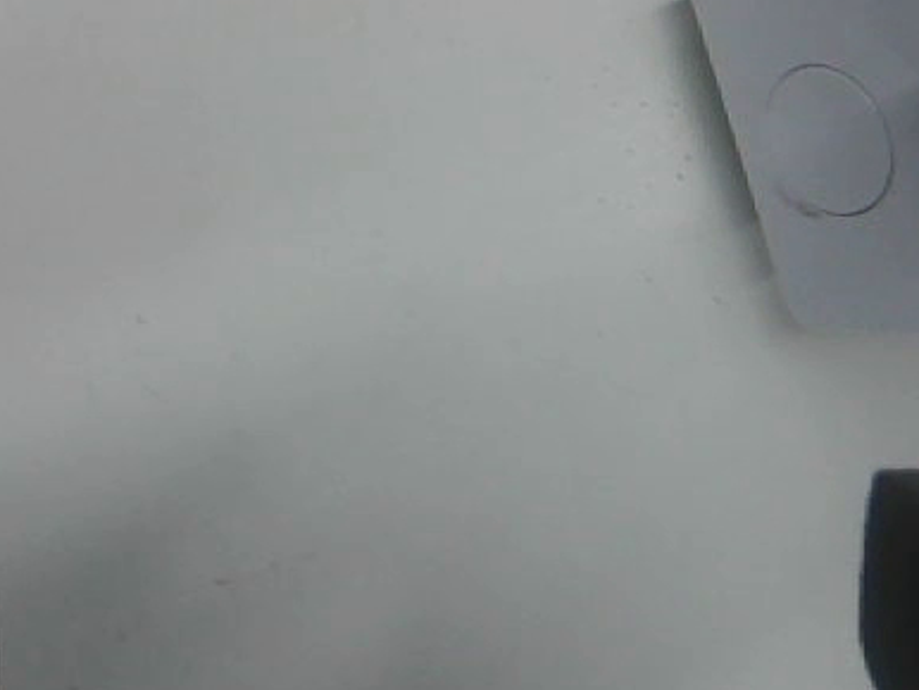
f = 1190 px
How far to the side of the end effector does the round button at (829, 139) lie? (in cm)
=> 9.2 centimetres right.
What advance is still needed to bring the fingertips level with the round button at (829, 139)? (in cm)
=> 14.2 centimetres.
